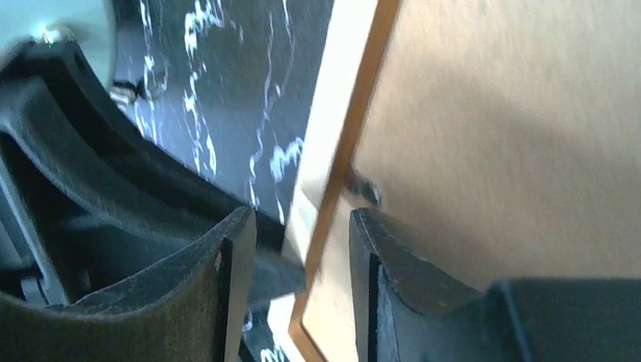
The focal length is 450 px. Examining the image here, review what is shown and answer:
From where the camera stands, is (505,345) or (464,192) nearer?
(505,345)

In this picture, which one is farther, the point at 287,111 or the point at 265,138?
the point at 265,138

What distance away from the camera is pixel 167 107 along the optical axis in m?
0.343

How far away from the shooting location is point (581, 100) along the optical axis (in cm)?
8.7

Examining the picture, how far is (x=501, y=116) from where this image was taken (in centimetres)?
10.2

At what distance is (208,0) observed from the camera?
23.0 cm

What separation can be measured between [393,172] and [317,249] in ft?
0.185

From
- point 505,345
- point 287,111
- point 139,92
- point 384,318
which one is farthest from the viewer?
point 139,92

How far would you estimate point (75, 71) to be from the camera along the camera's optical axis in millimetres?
144

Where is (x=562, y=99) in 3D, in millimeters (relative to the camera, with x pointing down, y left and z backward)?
(-17, -49, -90)

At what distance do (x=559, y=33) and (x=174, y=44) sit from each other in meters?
0.257

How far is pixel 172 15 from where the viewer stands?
278 mm

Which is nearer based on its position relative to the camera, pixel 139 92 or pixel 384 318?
pixel 384 318

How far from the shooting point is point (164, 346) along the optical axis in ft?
0.216

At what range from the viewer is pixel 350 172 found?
0.499ft

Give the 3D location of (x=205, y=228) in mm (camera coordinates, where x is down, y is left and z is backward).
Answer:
(16, 39, -154)

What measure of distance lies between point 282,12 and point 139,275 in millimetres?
124

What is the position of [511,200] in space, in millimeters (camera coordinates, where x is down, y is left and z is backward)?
(5, -45, -106)

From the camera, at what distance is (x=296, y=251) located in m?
0.182

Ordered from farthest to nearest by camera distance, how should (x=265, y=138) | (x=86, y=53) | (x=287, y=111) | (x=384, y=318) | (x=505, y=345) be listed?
(x=86, y=53) → (x=265, y=138) → (x=287, y=111) → (x=384, y=318) → (x=505, y=345)

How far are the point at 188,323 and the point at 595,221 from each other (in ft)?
0.266

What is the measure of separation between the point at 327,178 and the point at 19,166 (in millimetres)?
87

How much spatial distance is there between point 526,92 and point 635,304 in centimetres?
7.1
